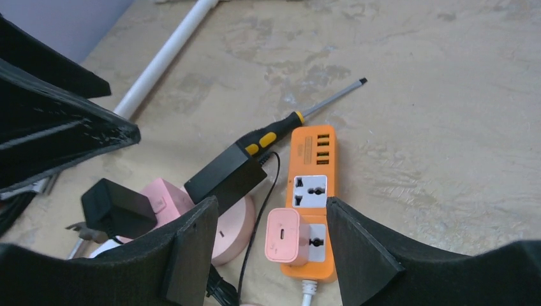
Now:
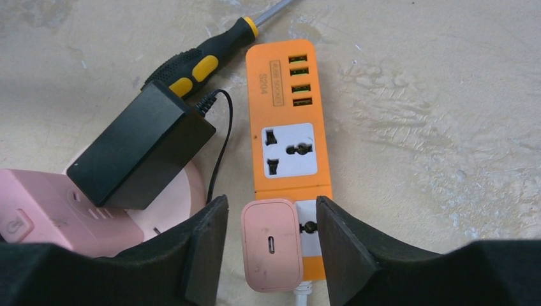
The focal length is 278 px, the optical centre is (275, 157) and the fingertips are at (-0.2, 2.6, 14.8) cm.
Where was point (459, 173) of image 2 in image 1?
[441, 224]
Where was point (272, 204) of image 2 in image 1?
[287, 211]
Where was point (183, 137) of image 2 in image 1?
[245, 174]
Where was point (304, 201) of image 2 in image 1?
[315, 224]
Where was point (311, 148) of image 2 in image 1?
[324, 191]
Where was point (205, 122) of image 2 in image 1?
[260, 168]
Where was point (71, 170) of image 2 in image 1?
[186, 184]
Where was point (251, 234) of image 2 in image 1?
[271, 226]
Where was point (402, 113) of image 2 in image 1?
[399, 177]
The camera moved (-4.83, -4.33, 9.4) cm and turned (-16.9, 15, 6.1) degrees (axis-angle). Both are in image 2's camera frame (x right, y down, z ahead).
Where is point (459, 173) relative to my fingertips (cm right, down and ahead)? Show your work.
Same point in image 1: (441, 224)
Lens distortion: small
Without the rotation = (441, 224) rotated by (16.9, -15, -6.1) degrees = (353, 126)
Shift in x = 353 - 459 = -106 px
Pixels from centre = 353 - 275 = 78 px
Depth = (focal length · move right - pixels from centre · move ahead) / shift = (278 · (-4.83) - 78 · 9.4) / (-106) = (-1342.74 - 733.2) / (-106) = -2075.94 / (-106) = 19.6 cm
Right of the camera = (x - centre x) · depth / focal length = (459 - 275) · 19.6 / 278 = 13.0 cm
Down from the camera = (y - centre y) · depth / focal length = (173 - 157) · 19.6 / 278 = 1.1 cm
From the fingertips = (right, down, depth) - fingertips = (13.0, 1.1, 19.6) - (-0.2, 2.6, 14.8) = (13.2, -1.5, 4.8) cm
Between the fingers? no
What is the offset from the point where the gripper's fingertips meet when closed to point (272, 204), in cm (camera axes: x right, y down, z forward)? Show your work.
Same point in image 1: (287, 211)
Lens distortion: small
Without the rotation = (287, 211) rotated by (16.9, -15, -6.1) degrees = (215, 131)
Shift in y = 131 - 204 = -73 px
Pixels from centre = 131 - 157 = -26 px
Depth = (focal length · move down - pixels from centre · move ahead) / shift = (278 · (-4.33) - (-26) · 9.4) / (-73) = (-1203.74 - (-244.4)) / (-73) = -959.34 / (-73) = 13.1 cm
Right of the camera = (x - centre x) · depth / focal length = (272 - 275) · 13.1 / 278 = -0.1 cm
Down from the camera = (y - centre y) · depth / focal length = (204 - 157) · 13.1 / 278 = 2.2 cm
From the fingertips = (right, down, depth) - fingertips = (-0.1, 2.2, 13.1) - (-0.2, 2.6, 14.8) = (0.1, -0.4, -1.7) cm
Between the fingers? maybe
